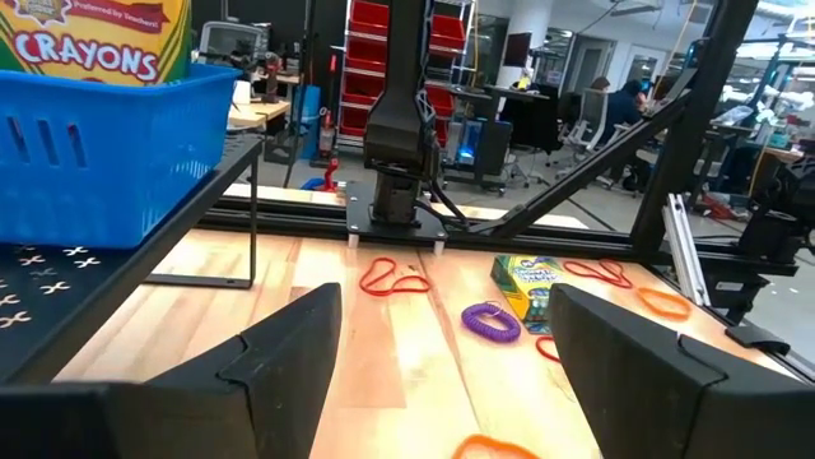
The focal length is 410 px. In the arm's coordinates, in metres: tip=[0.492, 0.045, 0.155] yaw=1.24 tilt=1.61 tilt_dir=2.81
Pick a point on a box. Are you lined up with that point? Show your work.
Box: pixel (115, 42)
Going straight down, the gripper lands: below the picture
Gap right in the picture ≈ -0.155 m
Gap up in the picture ≈ 0.110 m
Picture right, in the arm's axes = (cos(yaw), sin(yaw)) = (cos(1.24), sin(1.24)) = (0.325, 0.946)
Picture up, in the arm's axes = (-sin(yaw), cos(yaw)) = (-0.946, 0.325)
Move = gap right · picture right + gap up · picture up = -0.155 · (0.325, 0.946) + 0.110 · (-0.946, 0.325) = (-0.154, -0.111) m
Goal = tip + move = (0.492, 0.045) + (-0.154, -0.111) = (0.338, -0.066) m
Distance to move = √((-0.154)² + (-0.111)²) = 0.190 m
Lined up (within 0.02 m)? 0.190 ≥ 0.02, so no
